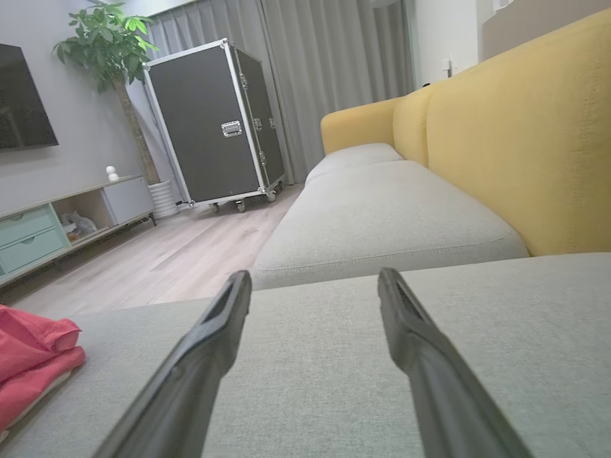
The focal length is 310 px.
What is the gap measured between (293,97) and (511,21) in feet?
8.148

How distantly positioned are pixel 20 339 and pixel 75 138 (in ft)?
9.829

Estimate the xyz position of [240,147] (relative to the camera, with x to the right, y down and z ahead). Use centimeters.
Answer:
(-51.9, -64.9, 259.4)

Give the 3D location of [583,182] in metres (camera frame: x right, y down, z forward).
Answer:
(0.434, -0.073, 0.477)

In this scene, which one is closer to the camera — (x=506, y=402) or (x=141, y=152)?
(x=506, y=402)

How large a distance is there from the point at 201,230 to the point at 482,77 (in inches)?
82.91

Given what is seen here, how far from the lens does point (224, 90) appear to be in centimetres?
247.6

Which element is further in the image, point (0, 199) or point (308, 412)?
point (0, 199)

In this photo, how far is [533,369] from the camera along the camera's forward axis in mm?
229

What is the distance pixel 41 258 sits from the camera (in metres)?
1.920

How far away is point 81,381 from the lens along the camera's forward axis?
32.5 cm

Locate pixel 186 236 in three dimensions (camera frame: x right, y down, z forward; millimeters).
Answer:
(-898, 58, 2395)

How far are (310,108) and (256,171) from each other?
1241 mm

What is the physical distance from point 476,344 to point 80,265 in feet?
8.700

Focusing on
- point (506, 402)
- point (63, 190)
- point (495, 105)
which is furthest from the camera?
point (63, 190)

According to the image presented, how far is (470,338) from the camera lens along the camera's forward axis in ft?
0.898

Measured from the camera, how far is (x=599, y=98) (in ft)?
1.442

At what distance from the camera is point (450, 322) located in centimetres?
30.0

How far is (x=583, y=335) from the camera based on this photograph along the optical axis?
252 mm

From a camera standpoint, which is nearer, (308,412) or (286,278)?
(308,412)

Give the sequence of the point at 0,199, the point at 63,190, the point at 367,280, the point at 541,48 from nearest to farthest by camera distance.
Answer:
the point at 367,280 → the point at 541,48 → the point at 0,199 → the point at 63,190

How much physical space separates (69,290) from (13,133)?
123.6 centimetres

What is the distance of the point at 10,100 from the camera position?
2.148 m
